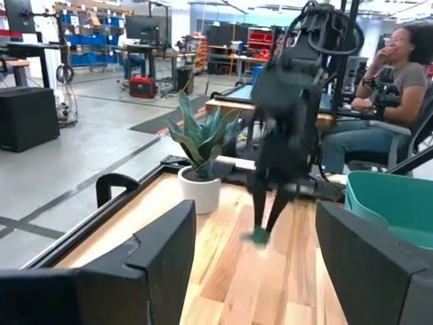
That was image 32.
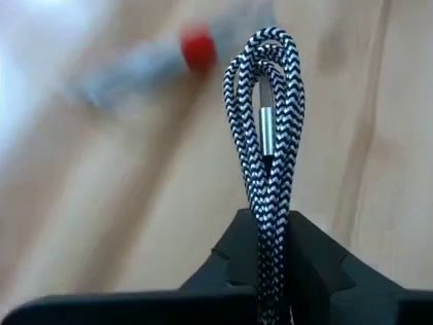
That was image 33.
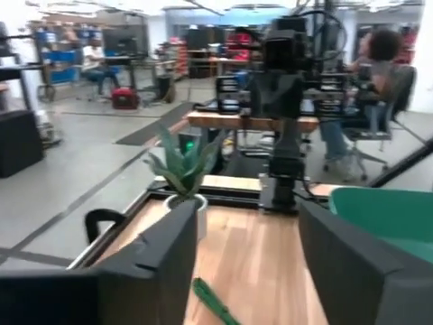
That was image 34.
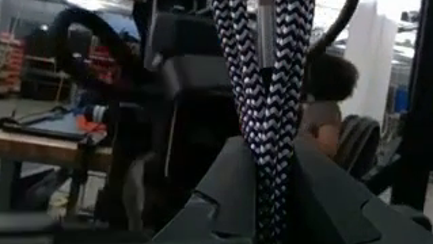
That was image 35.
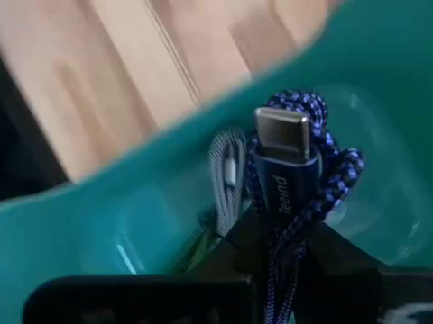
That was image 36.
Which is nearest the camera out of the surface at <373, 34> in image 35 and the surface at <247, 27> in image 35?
the surface at <247, 27> in image 35

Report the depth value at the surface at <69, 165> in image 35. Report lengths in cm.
around 155 cm

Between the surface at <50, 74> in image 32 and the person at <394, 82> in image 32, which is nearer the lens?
the person at <394, 82> in image 32

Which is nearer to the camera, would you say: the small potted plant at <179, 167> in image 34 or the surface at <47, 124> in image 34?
the small potted plant at <179, 167> in image 34

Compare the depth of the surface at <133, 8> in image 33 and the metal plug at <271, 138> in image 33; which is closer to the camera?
the metal plug at <271, 138> in image 33

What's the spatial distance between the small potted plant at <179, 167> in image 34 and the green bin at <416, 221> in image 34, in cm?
around 50 cm

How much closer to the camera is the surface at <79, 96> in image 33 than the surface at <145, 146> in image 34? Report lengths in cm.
354 cm

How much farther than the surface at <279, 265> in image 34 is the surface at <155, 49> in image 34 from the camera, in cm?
around 485 cm

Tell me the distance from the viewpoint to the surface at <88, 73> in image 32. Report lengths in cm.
around 634 cm

